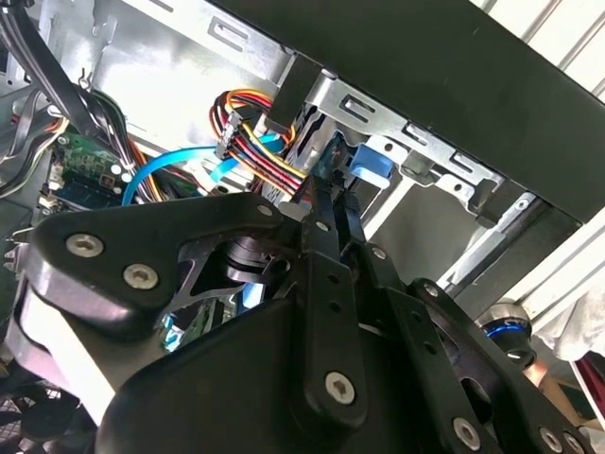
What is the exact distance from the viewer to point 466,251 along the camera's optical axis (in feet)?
0.53

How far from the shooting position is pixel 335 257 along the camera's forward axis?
0.11 meters

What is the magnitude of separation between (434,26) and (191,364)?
4.27 inches

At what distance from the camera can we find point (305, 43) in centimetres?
10.9

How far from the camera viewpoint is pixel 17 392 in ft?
1.08

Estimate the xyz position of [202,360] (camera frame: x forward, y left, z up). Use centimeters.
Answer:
(6.4, 1.7, -2.3)

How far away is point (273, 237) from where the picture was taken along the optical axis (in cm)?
10.8

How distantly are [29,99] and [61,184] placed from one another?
0.10m

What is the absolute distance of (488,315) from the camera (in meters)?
0.41

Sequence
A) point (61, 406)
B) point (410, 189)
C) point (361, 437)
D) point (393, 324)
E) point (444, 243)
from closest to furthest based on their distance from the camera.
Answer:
point (361, 437)
point (393, 324)
point (444, 243)
point (410, 189)
point (61, 406)

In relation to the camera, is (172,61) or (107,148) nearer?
(107,148)

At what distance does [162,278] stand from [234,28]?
7.8cm

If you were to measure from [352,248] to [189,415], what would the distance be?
86 mm

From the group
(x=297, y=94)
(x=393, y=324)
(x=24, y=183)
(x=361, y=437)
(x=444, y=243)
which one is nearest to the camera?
(x=361, y=437)

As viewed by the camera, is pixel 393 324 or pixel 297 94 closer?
pixel 393 324

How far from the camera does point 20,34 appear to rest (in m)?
0.14

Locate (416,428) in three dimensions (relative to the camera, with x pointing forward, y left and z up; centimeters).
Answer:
(6.9, -2.1, -3.8)

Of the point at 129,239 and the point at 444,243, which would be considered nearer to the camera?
the point at 129,239

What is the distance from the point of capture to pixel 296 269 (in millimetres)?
97

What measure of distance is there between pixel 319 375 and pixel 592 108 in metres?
0.13

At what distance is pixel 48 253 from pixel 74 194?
10.06 inches

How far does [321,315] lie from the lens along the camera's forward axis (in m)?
0.08

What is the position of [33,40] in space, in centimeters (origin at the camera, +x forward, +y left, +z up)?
(14.9, 10.7, 7.4)
